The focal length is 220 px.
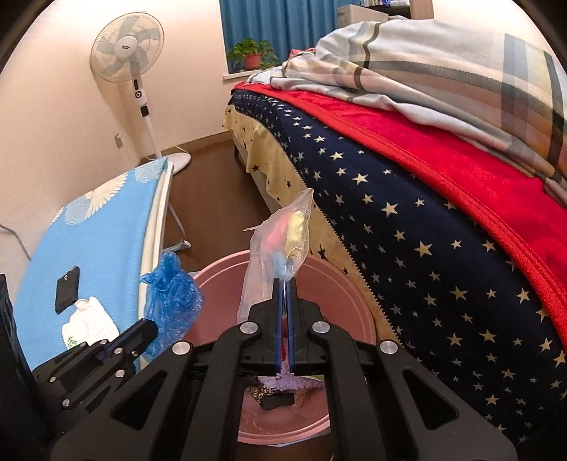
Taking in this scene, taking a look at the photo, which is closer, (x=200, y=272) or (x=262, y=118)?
(x=200, y=272)

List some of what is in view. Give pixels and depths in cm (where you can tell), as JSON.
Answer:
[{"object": "standing fan", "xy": [131, 53]}, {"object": "star-patterned cover", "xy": [425, 231], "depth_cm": 12.5}, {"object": "clear plastic bag", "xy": [276, 248]}, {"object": "pink basin", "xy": [330, 284], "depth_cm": 28.0}]

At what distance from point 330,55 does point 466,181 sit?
0.387 metres

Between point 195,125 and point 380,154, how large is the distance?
1531mm

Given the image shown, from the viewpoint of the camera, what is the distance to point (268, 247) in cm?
15.7

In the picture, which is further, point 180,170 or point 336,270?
point 180,170

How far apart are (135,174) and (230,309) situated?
44.5 cm

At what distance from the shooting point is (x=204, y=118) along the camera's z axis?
1.324 meters

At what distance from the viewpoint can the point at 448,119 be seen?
0.155 meters

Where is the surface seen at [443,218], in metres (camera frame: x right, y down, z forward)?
(0.105, -0.010, 0.116)

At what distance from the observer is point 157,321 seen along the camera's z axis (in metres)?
0.155

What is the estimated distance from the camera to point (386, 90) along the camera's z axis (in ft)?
0.719

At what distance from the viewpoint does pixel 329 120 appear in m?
0.236

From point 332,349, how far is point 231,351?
3.4cm

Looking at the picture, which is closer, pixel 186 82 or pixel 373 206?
pixel 373 206

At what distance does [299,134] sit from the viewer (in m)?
0.250

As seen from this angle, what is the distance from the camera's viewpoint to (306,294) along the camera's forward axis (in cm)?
32.6

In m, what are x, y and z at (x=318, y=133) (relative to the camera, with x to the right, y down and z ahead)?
(0.041, -0.117, 0.235)
